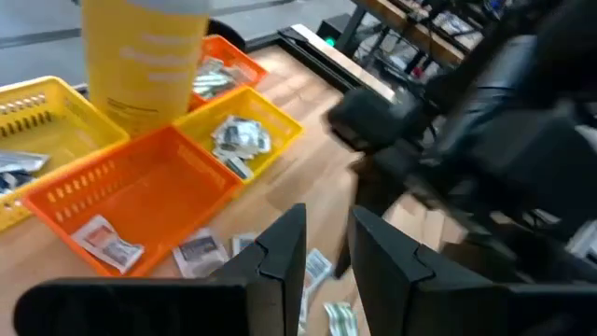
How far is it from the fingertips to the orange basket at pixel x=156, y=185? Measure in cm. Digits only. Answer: 29.8
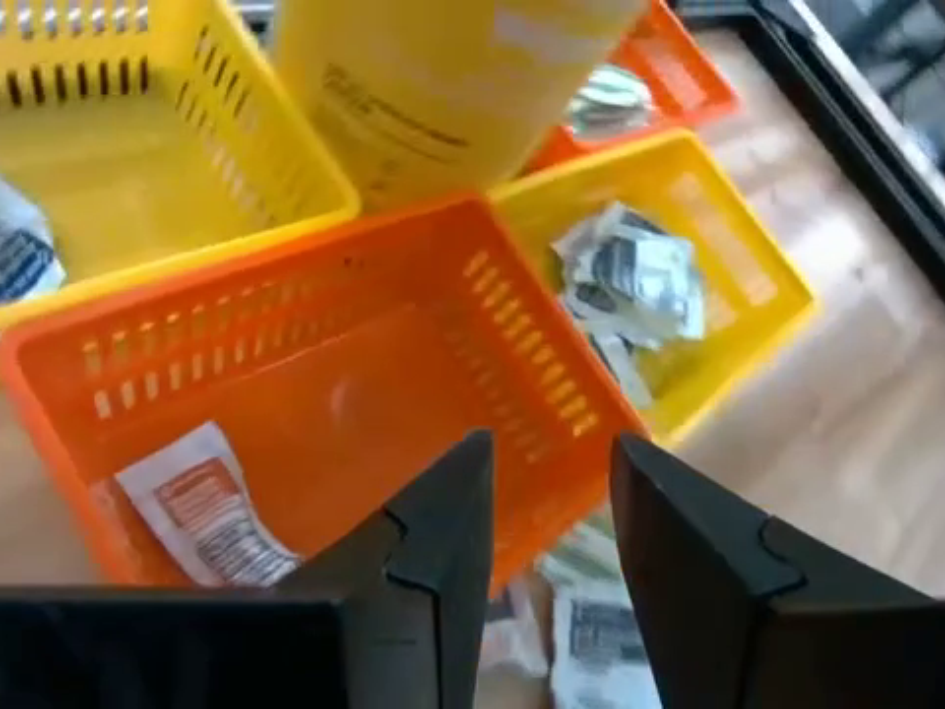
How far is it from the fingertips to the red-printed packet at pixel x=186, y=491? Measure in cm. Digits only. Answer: 13.5
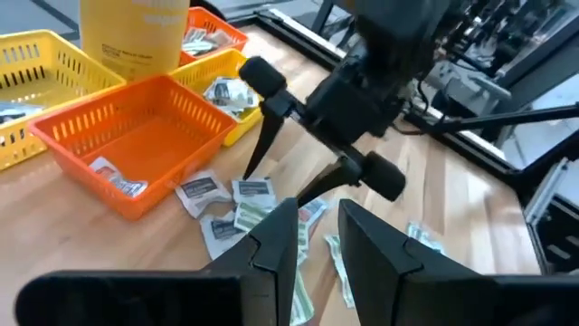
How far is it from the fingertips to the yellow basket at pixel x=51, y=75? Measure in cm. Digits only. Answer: 38.8
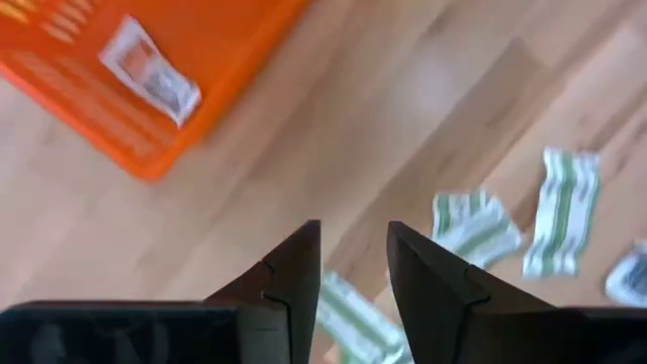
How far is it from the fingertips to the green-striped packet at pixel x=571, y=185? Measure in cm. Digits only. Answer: 17.1
